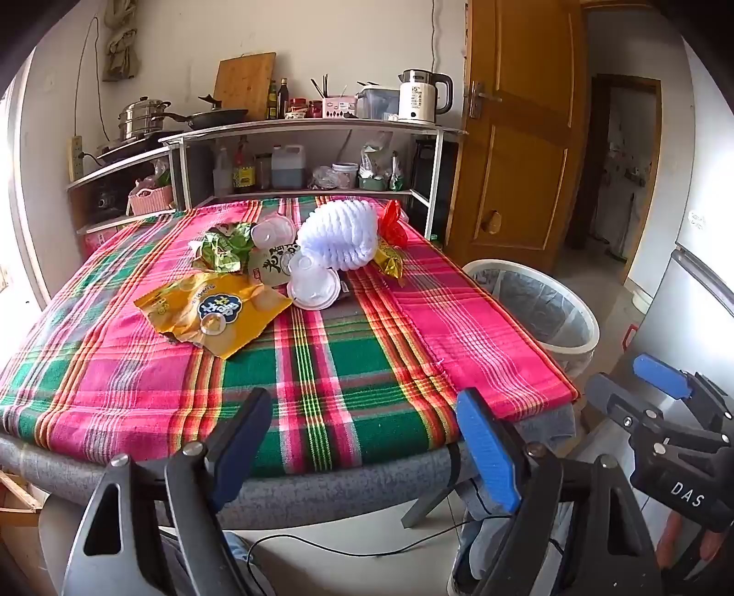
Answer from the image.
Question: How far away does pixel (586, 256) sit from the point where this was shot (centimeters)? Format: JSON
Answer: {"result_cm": 204.3}

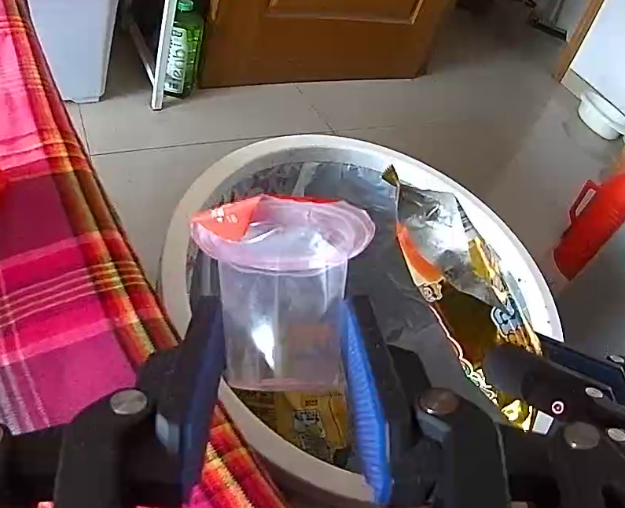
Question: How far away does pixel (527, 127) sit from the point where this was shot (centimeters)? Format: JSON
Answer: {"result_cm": 162.3}

